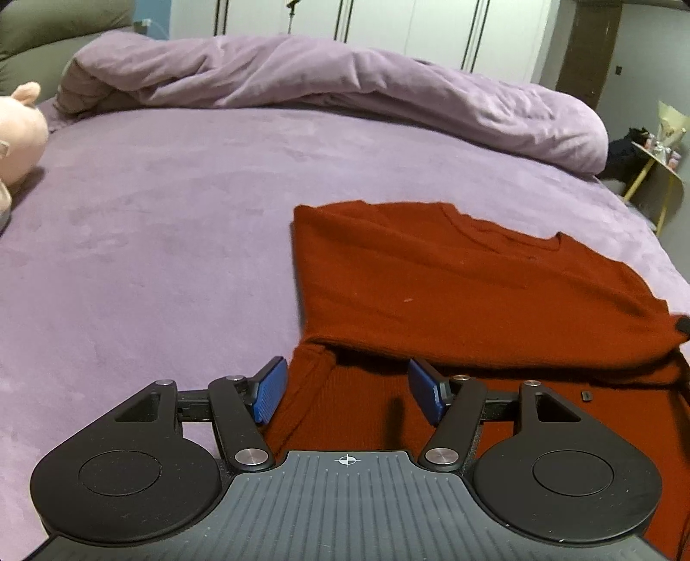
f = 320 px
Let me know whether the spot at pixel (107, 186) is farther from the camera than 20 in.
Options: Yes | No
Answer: No
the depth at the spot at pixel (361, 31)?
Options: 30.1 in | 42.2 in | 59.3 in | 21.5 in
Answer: 59.3 in
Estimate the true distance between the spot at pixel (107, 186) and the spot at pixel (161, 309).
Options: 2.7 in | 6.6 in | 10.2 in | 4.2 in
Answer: 10.2 in
